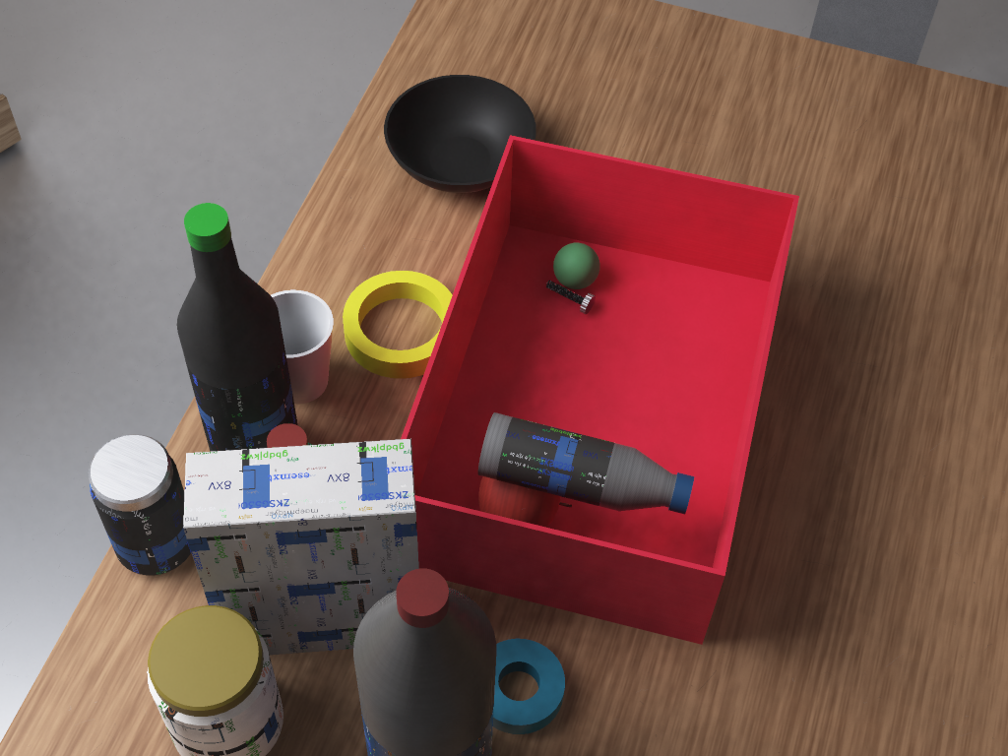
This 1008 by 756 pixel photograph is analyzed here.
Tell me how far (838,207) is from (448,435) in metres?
0.462

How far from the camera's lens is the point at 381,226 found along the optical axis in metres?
1.383

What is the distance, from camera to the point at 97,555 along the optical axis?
84.21 inches

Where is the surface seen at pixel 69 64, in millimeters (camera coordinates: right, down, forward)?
(-815, -588, 2716)

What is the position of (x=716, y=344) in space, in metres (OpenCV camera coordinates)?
(0.192, -0.031, 1.311)

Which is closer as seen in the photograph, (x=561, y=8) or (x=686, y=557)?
(x=686, y=557)

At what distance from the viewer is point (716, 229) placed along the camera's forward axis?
1315mm

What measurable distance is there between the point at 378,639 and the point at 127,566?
0.377 meters

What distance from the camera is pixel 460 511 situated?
107.3cm

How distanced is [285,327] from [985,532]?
0.619 metres

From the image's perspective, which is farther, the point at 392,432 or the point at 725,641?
the point at 392,432

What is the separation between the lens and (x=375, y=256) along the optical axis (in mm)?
1362

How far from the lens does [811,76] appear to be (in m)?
1.514

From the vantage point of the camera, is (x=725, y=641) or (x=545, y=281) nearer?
(x=725, y=641)

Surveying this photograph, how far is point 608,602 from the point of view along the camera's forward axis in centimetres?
113.1

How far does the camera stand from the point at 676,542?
1.195 m

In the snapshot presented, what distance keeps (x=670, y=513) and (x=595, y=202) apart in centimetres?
30.3

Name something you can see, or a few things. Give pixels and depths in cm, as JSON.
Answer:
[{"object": "jar", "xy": [215, 684], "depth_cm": 98.8}]
